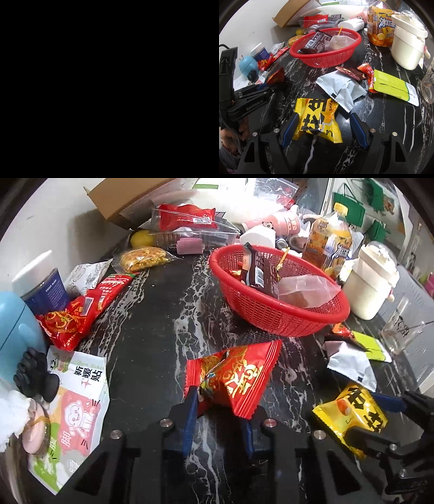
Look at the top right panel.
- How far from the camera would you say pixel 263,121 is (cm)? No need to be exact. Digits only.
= 15
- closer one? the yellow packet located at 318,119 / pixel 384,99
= yellow packet located at 318,119
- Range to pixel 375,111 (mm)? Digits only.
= 115
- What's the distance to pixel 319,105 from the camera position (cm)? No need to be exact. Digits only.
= 11
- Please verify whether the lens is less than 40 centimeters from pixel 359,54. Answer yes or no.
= Yes
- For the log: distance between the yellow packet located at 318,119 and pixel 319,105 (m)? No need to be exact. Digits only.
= 0.02
